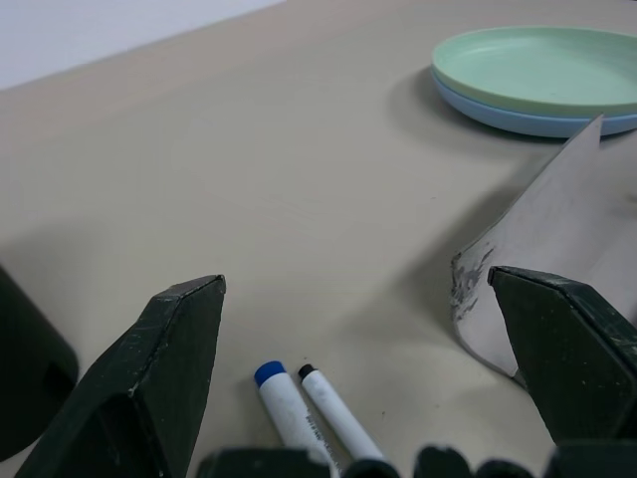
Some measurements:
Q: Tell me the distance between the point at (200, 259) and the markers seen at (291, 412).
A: 10.5 cm.
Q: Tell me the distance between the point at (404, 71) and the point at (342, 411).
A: 33.1 cm.
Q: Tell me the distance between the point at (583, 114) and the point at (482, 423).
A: 20.9 cm.
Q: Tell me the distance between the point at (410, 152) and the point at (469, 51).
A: 17.0 cm.
